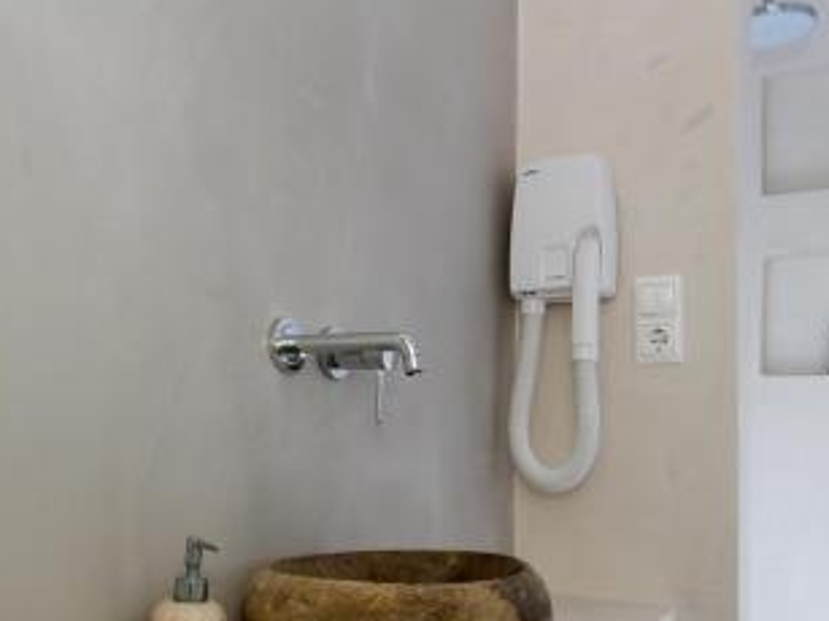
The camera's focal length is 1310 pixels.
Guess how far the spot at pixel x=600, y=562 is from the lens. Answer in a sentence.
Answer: The spot at pixel x=600, y=562 lies at roughly 2.32 m from the camera.
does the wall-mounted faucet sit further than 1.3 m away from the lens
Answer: Yep.
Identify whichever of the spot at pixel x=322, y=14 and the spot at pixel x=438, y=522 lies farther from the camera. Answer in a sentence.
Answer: Given the spot at pixel x=322, y=14 and the spot at pixel x=438, y=522, the farther one from the lens is the spot at pixel x=438, y=522.
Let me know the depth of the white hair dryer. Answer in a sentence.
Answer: The camera depth at the white hair dryer is 2.27 m.
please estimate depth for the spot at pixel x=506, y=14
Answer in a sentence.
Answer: The picture puts the spot at pixel x=506, y=14 at a depth of 2.41 m.
